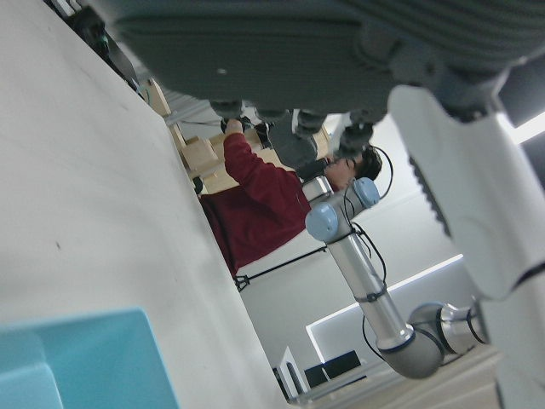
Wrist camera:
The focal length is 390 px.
Camera distance of point (253, 64)? In millimetres, please. Answer: 97 mm
closest to cam between point (45, 291) and point (138, 263)? Answer: Point (45, 291)
Farther one, point (122, 180) or point (161, 173)? Answer: Point (161, 173)
How far from the camera would you say point (236, 345) is? In millimetres, please. Answer: 1077 mm
What distance is point (437, 188) from the camera at? In millimetres, please. Answer: 117 mm
how far is point (161, 173) from point (122, 180) in real life
In millimetres, please. Answer: 338 mm
Please give distance of point (236, 345) from point (437, 188). In millimetres, please. Answer: 1048 mm
